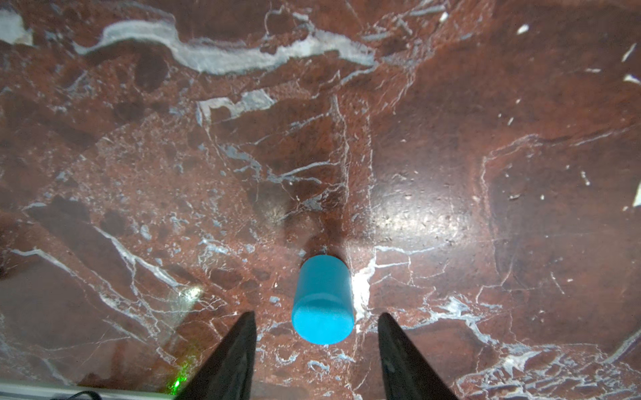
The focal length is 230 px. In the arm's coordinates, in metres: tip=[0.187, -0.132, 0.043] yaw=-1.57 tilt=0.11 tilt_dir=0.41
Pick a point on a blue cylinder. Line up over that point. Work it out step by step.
Blue cylinder: at (323, 300)
Going straight down, the gripper lands at: (318, 310)
Gap right in the picture ≈ 0.002 m
Gap up in the picture ≈ 0.005 m
Picture right, in the arm's axes = (cos(yaw), sin(yaw)) = (cos(-1.57), sin(-1.57)) = (0.001, -1.000)
Picture up, in the arm's axes = (-sin(yaw), cos(yaw)) = (1.000, 0.001)
Move = gap right × picture right + gap up × picture up = 0.002 × (0.001, -1.000) + 0.005 × (1.000, 0.001) = (0.005, -0.002) m
New position = tip + move = (0.187, -0.132) + (0.005, -0.002) = (0.192, -0.134) m
Distance to move = √(0.005² + (-0.002)²) = 0.005 m
Lined up before moving (within 0.02 m)? 0.005 < 0.02, so yes
